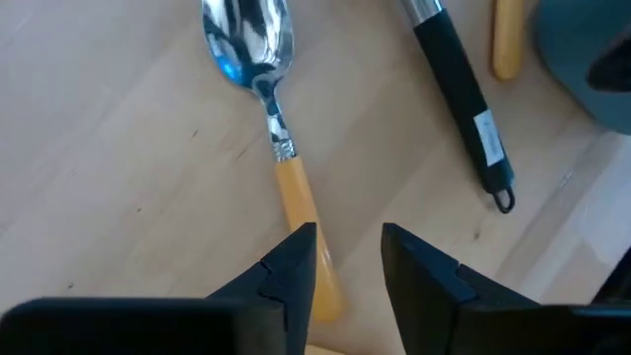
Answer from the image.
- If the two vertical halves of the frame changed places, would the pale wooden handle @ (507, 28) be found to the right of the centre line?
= no
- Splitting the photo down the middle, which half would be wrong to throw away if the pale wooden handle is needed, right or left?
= right
